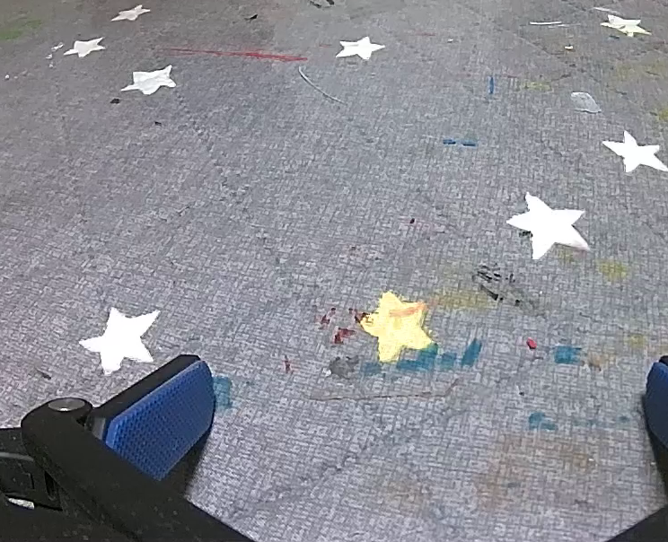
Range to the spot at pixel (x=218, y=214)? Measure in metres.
0.213 metres
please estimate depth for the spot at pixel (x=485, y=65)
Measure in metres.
0.271 metres
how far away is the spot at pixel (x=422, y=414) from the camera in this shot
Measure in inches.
6.0 inches
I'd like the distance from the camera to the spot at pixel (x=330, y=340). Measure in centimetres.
17.0 centimetres
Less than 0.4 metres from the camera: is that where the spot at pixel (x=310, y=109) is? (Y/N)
Y
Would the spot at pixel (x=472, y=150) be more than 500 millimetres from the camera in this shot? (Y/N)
N
